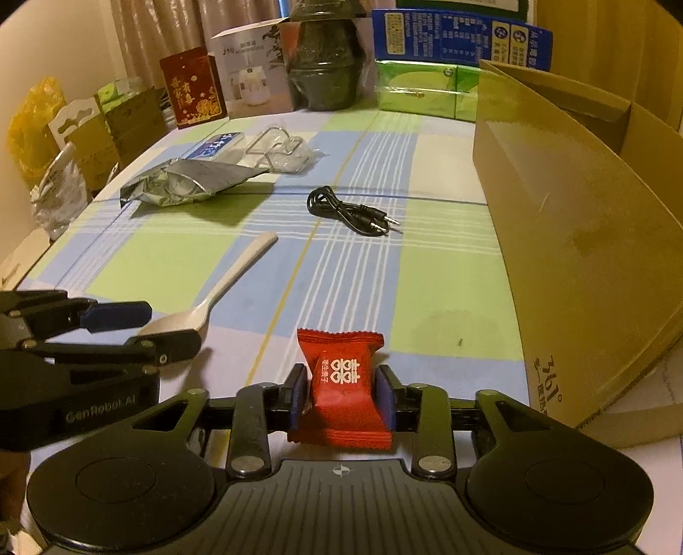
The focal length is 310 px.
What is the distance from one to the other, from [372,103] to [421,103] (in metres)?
0.114

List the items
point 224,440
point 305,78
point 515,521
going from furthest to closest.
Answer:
1. point 305,78
2. point 224,440
3. point 515,521

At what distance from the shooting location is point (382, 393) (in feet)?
0.373

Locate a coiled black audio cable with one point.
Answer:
[342, 209]

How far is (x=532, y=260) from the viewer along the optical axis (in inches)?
6.38

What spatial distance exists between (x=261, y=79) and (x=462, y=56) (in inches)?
13.49

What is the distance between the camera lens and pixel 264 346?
0.636 feet

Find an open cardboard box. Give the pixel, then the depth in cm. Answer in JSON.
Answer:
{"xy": [576, 239], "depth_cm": 10.7}

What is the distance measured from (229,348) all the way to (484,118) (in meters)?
0.304

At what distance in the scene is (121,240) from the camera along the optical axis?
301 millimetres

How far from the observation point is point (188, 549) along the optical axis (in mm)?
33

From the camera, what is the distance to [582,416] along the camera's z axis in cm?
9.1

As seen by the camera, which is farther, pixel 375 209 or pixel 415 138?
pixel 415 138

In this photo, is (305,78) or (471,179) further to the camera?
(305,78)

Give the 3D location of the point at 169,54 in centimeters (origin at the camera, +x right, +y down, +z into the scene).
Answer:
(-92.4, -131.2, 117.5)

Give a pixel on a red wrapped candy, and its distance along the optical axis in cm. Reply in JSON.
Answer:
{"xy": [342, 384], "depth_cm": 12.9}

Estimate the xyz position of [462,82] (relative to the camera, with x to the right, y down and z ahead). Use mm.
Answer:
(187, -327, 384)

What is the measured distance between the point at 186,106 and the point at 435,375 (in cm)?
65.1

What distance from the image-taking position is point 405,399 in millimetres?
98

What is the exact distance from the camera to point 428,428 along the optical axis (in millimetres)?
71
